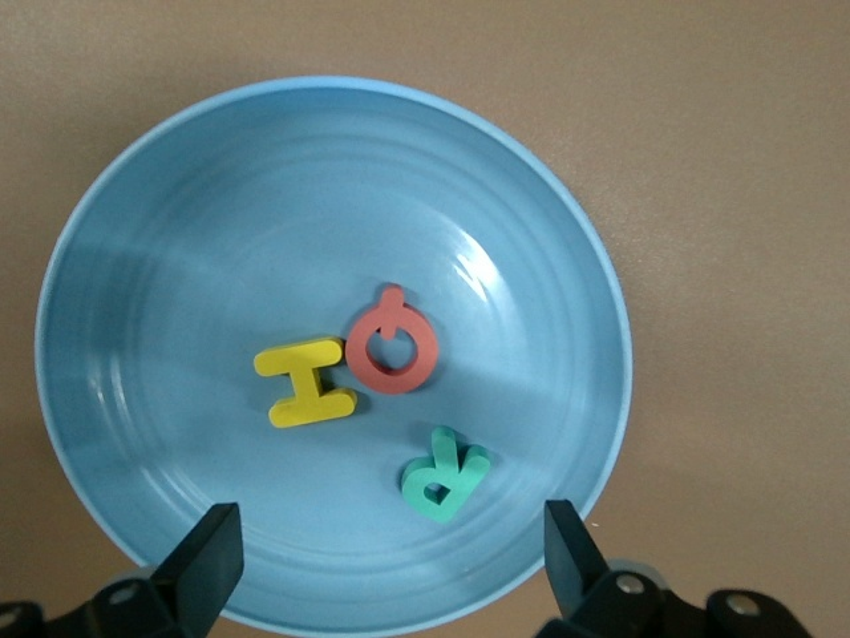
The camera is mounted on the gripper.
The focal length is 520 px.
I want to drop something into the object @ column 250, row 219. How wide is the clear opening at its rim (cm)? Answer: ~18.9 centimetres
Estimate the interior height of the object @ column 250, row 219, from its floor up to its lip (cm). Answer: ~2.3 centimetres
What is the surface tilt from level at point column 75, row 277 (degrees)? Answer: ~47 degrees
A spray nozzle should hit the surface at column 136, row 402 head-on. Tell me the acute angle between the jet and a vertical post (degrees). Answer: ~23 degrees
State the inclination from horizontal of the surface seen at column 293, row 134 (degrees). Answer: ~38 degrees
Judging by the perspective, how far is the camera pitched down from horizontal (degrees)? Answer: ~77 degrees
